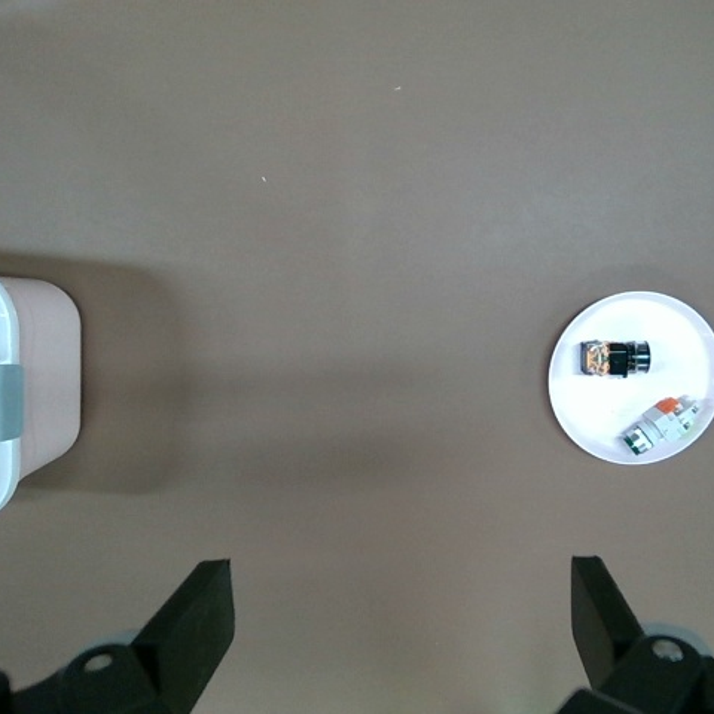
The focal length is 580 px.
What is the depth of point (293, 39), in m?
0.582
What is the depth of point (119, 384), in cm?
63.3
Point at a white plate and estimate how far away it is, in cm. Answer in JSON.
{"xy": [595, 408], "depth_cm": 62.1}
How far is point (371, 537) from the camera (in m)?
0.651
